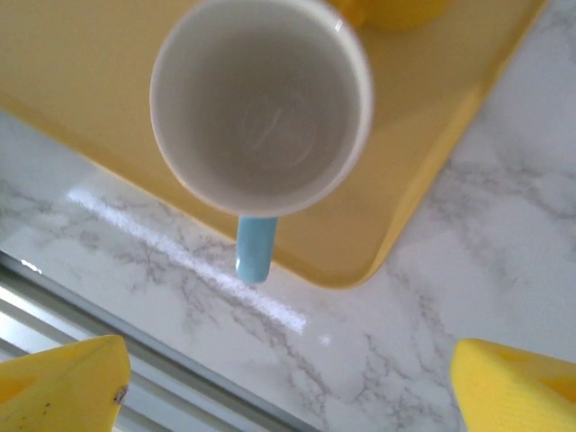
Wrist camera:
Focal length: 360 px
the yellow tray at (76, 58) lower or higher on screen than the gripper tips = higher
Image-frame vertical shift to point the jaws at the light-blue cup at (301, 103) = up
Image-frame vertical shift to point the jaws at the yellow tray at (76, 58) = up
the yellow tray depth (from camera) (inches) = 8.9
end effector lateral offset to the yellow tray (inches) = left: 5.5
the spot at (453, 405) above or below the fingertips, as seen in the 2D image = below
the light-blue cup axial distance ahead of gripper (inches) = 6.5
